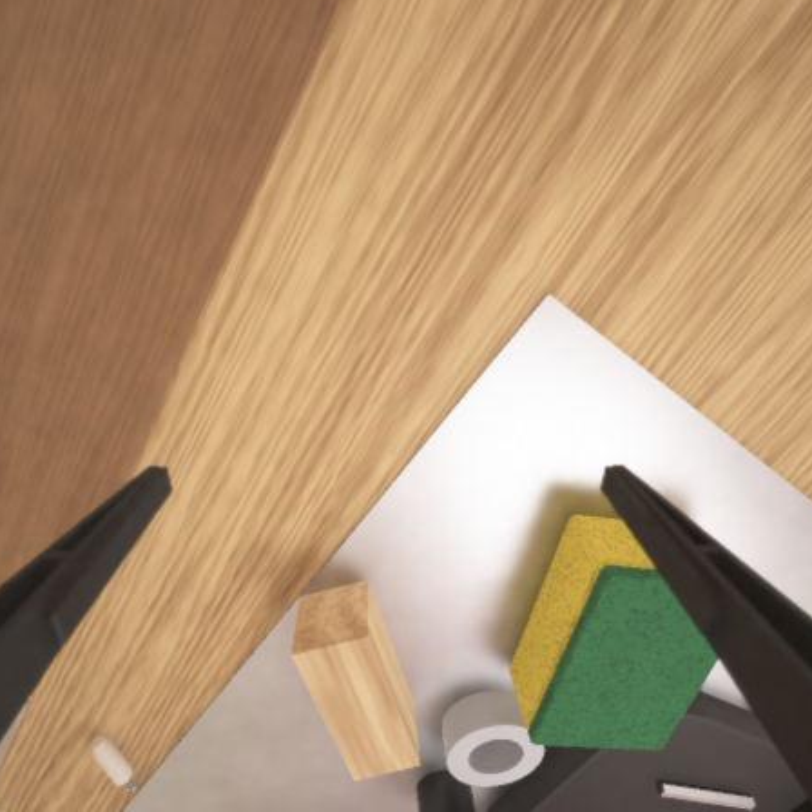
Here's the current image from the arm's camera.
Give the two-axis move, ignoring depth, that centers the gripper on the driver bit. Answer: Needs 21.0 centimetres right and 31.7 centimetres down to point at the driver bit.
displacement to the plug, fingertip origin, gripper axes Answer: Head 15.6 centimetres left, 23.8 centimetres down and 7.2 centimetres forward.
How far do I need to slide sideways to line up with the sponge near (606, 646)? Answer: 9.5 centimetres right to line up with the sponge near (606, 646).
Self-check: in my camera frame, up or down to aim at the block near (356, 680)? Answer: That's a move down.
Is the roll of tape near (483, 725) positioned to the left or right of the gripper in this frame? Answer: Right, judging by the image.
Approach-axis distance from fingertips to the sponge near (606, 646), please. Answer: The sponge near (606, 646) is 5.2 centimetres ahead.
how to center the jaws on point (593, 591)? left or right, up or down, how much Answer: The move is 8.6 centimetres right and 9.7 centimetres down.
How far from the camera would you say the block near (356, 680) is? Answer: Close to 21.4 centimetres.
